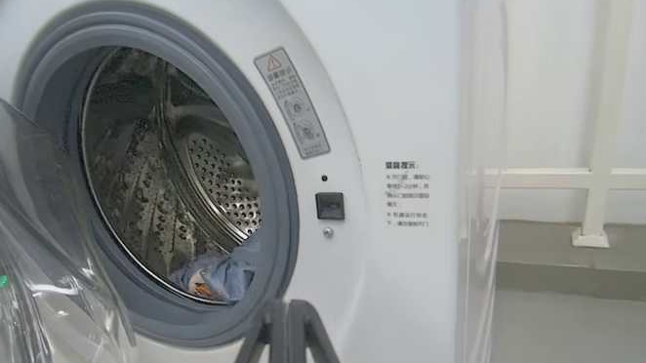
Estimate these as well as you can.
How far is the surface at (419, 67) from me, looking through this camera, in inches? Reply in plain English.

The surface at (419, 67) lies at roughly 11.6 in from the camera.

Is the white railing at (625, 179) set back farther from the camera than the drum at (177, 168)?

yes

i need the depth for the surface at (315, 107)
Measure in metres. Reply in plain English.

The depth of the surface at (315, 107) is 0.342 m.

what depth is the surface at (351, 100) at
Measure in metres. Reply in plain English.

The camera sees the surface at (351, 100) at a depth of 0.316 m.

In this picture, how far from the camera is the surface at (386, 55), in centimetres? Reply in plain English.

Along the camera's viewing axis, the surface at (386, 55) is 30.0 cm out.

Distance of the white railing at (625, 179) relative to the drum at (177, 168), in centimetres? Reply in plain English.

distance from the drum at (177, 168) to the white railing at (625, 179) is roughly 84.0 cm

